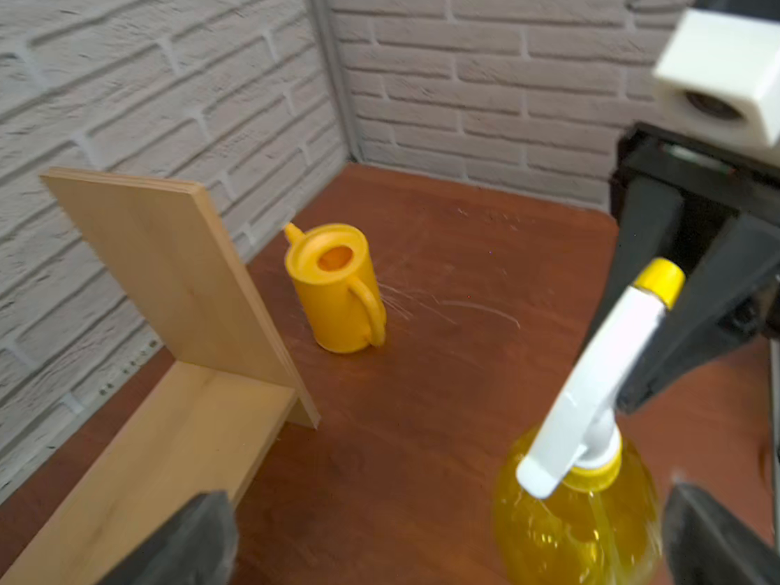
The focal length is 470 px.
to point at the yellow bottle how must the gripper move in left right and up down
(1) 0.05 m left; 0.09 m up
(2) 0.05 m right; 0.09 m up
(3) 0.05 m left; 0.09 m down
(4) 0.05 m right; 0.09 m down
4
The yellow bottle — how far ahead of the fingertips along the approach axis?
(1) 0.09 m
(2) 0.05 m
2
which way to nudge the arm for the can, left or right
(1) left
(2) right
1
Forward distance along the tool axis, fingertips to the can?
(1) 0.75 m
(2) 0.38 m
2
